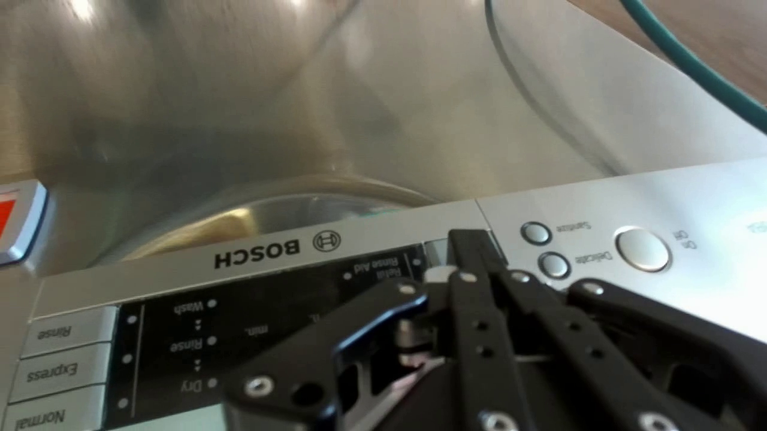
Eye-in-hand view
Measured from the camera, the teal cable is 197 mm away.
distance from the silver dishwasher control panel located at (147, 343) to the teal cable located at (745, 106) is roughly 266 mm
